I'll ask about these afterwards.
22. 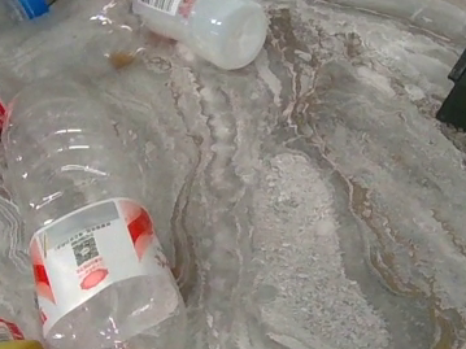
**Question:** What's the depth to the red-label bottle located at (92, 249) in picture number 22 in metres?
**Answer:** 0.251 meters

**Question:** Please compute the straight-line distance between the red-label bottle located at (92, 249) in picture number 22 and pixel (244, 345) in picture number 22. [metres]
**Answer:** 0.096 meters

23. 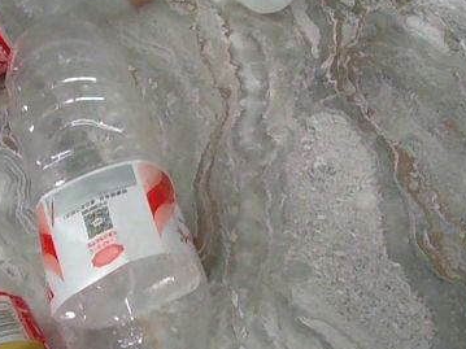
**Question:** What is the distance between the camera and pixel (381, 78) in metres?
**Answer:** 0.314 meters

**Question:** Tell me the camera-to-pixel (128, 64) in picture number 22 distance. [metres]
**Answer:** 0.417 meters

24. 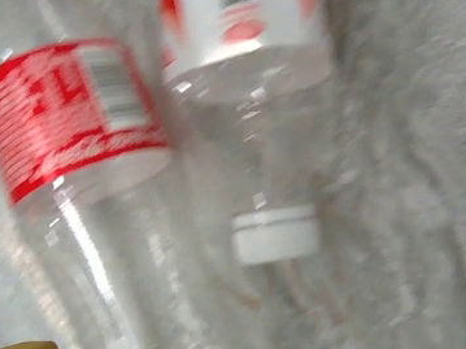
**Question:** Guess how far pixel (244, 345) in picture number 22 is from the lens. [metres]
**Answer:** 0.277 meters

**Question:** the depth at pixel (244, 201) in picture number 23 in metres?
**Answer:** 0.284 meters

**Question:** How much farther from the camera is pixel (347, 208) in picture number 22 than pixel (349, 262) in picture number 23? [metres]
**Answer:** 0.059 meters

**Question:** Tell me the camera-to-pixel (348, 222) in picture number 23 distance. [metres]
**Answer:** 0.269 meters

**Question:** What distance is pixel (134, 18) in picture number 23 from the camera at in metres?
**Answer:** 0.364 meters

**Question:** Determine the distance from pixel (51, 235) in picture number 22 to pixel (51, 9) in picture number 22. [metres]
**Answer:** 0.245 meters

